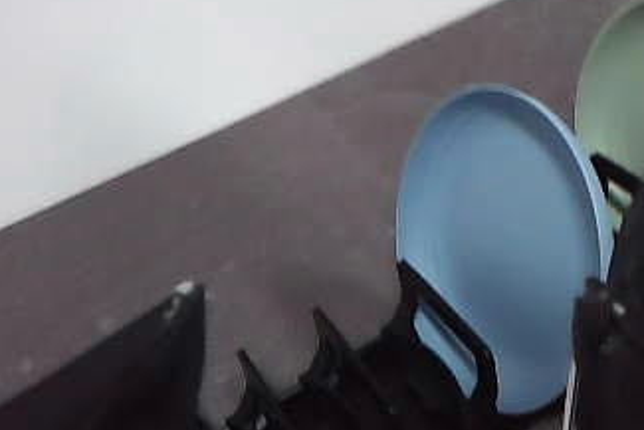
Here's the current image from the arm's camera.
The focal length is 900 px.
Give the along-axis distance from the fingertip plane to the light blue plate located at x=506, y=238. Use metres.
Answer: 0.389 metres
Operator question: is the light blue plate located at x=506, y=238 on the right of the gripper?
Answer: Yes
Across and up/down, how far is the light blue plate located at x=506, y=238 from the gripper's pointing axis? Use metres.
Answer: Right by 0.072 metres, down by 0.189 metres
